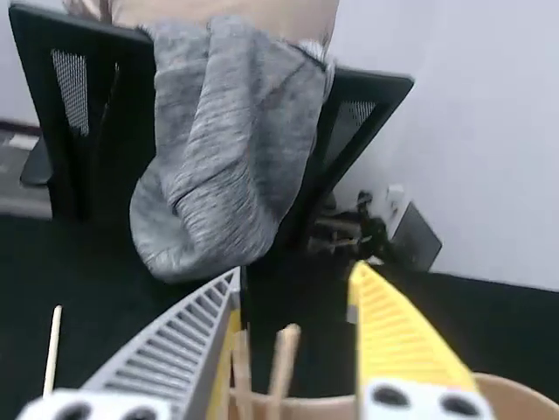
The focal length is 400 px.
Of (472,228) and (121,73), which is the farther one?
(472,228)

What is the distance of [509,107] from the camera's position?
3.452 feet

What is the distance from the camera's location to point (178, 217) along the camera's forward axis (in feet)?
1.193

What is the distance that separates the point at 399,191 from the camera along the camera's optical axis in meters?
1.505

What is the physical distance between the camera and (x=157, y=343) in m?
0.088

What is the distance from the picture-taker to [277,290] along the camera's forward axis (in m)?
0.433

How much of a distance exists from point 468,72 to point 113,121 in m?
1.151

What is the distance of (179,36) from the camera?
1.217 ft

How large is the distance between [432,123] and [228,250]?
121.8 cm

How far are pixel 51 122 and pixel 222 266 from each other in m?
0.285

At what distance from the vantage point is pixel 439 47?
1390 millimetres

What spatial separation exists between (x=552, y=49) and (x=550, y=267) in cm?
51.4

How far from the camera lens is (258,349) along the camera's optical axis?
36.4 centimetres

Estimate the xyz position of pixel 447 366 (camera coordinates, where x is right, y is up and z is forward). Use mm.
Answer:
(37, -34, 84)

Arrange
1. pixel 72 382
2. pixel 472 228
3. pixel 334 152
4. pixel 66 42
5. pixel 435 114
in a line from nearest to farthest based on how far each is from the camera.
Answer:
pixel 72 382, pixel 66 42, pixel 334 152, pixel 472 228, pixel 435 114

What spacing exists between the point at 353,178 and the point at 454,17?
26.90 inches

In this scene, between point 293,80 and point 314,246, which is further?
point 314,246

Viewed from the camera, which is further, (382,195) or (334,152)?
(382,195)

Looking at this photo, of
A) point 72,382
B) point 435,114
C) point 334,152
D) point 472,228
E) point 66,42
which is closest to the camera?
point 72,382

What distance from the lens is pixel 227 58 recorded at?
0.359 meters

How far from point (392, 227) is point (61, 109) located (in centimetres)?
130.4

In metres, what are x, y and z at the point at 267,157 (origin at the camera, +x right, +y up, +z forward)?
(-0.002, 0.053, 0.447)

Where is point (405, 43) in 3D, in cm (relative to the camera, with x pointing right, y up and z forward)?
(52.2, 61.7, 152.8)
